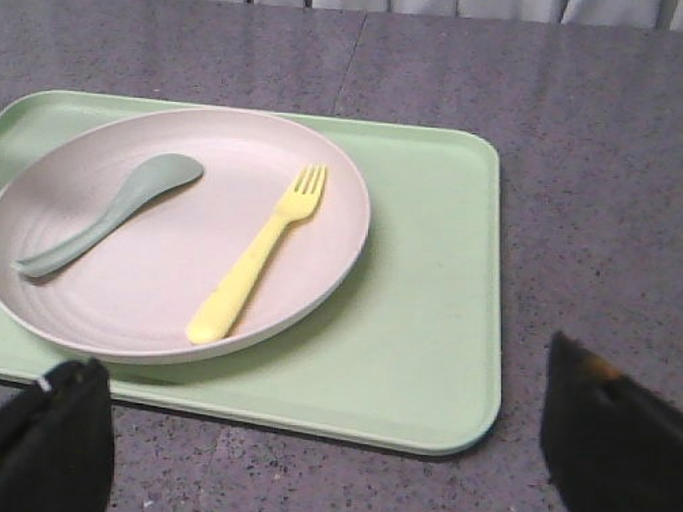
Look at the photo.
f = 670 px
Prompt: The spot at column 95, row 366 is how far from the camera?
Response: 109 millimetres.

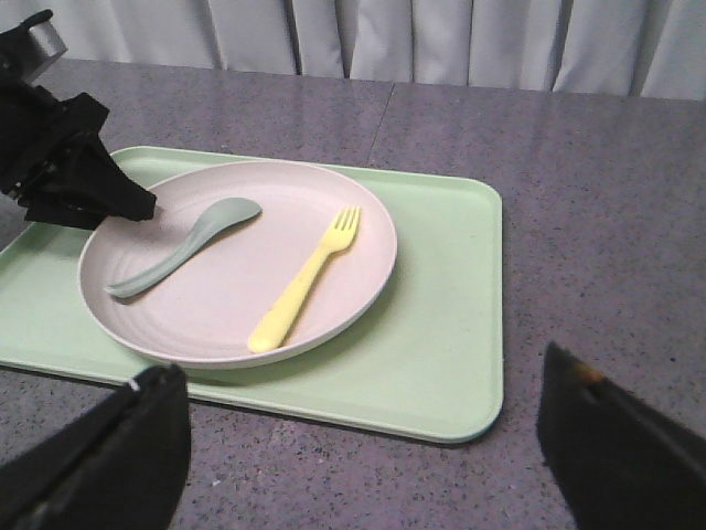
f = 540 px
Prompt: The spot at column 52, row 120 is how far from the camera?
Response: 363 millimetres.

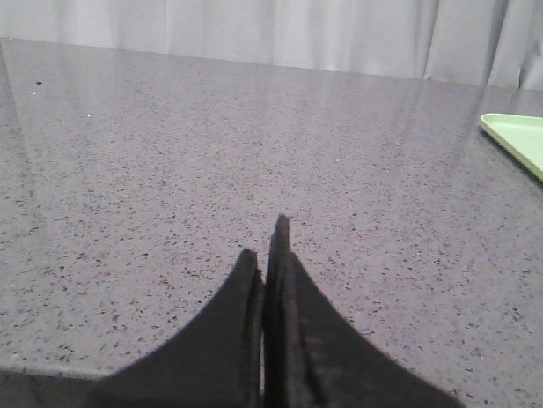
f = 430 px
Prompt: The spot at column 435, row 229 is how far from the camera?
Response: 299 millimetres.

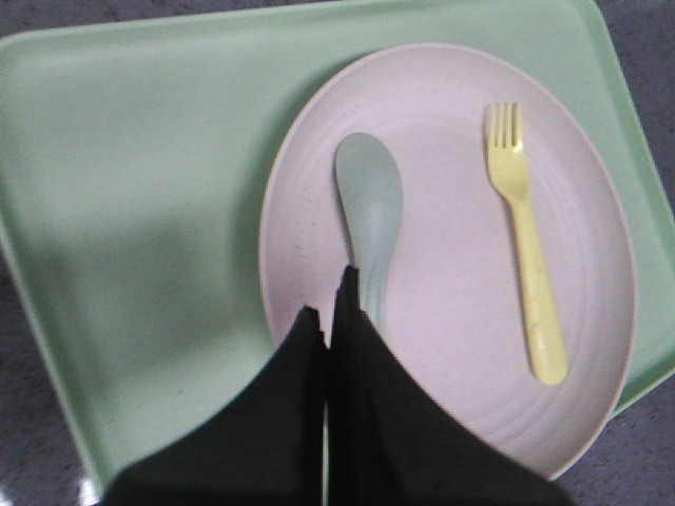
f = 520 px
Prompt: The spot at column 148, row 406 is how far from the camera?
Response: 213 millimetres.

